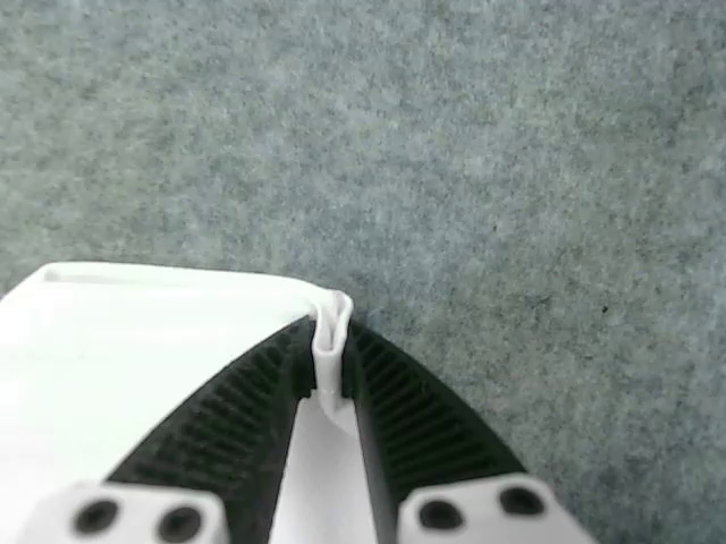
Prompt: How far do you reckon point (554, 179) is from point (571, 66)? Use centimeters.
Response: 3.0 centimeters

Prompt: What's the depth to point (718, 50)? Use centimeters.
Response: 13.8 centimeters

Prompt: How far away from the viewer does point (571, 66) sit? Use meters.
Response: 0.135 meters

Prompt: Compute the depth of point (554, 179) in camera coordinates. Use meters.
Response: 0.133 meters

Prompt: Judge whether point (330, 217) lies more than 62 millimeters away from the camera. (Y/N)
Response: Y

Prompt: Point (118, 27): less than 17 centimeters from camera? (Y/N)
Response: Y

